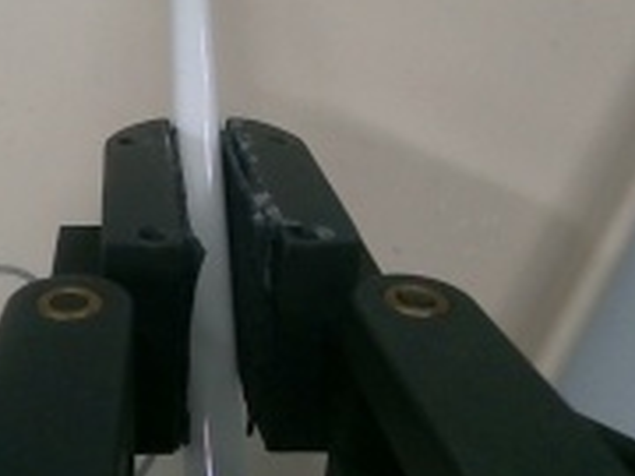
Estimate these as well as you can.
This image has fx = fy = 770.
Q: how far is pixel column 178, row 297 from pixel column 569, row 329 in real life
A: 2.0 inches
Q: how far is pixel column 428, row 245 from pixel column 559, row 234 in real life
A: 0.6 inches
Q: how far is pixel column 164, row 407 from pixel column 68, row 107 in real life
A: 2.5 inches
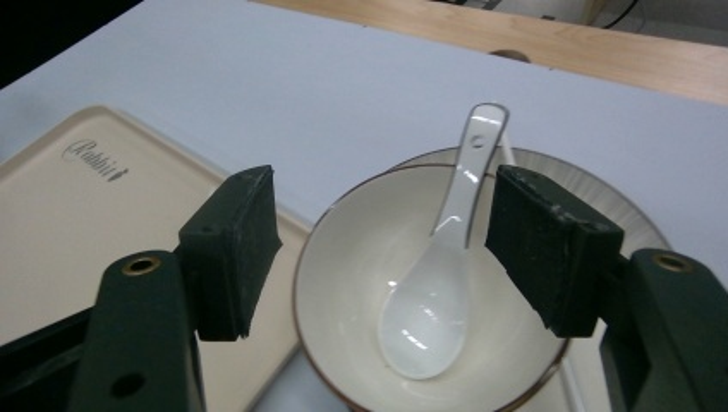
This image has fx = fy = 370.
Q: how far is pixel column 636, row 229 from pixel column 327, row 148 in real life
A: 8.4 inches
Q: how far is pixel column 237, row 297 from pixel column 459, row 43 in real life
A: 15.4 inches
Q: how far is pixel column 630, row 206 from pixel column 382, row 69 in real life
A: 9.4 inches
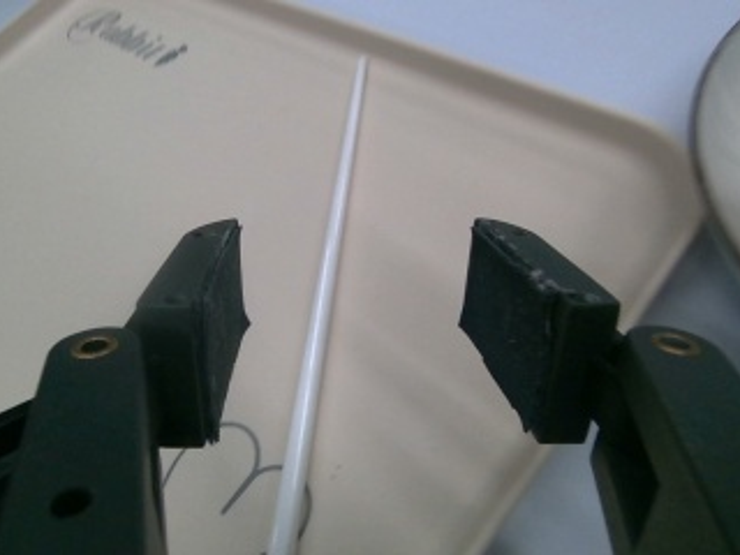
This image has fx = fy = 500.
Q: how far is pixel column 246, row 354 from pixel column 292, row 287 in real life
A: 1.1 inches
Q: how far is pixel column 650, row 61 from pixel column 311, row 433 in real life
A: 7.2 inches
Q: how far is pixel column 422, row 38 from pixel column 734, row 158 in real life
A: 5.4 inches
